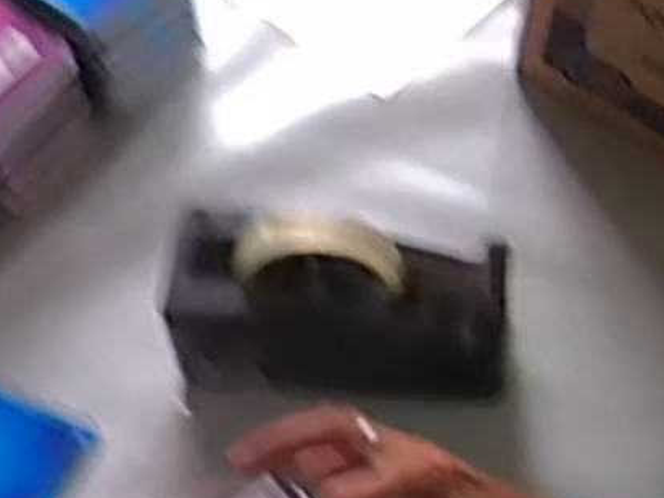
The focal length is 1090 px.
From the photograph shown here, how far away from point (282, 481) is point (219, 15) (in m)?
0.437

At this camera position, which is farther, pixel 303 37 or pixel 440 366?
pixel 303 37

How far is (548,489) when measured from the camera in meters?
0.661

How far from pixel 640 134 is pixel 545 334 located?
0.168 meters

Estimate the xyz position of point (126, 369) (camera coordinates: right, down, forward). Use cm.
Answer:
(-12.7, 7.5, 69.6)

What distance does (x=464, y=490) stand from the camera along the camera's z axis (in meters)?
0.506

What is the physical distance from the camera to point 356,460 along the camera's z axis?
52.7 cm

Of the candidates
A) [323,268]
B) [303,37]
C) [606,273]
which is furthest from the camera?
[303,37]

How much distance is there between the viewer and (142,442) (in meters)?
0.676

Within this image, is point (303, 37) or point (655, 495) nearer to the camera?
point (655, 495)

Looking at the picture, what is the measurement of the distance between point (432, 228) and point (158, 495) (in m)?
0.249

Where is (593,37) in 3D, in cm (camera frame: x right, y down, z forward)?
(17.7, -14.3, 72.0)

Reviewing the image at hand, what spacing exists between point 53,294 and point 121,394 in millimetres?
86

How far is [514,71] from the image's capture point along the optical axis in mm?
804

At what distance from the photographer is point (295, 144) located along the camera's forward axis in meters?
0.787

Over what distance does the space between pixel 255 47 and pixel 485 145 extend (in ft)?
0.637

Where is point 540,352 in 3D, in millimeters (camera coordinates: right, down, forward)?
(135, 66, 698)

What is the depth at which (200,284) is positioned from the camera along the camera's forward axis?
62.7 centimetres

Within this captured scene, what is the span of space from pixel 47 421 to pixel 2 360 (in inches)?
2.12

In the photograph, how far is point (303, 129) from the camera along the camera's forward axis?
79.4cm

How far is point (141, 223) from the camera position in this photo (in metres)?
0.746

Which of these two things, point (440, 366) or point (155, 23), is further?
point (155, 23)

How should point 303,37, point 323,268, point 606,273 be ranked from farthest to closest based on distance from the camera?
point 303,37
point 606,273
point 323,268
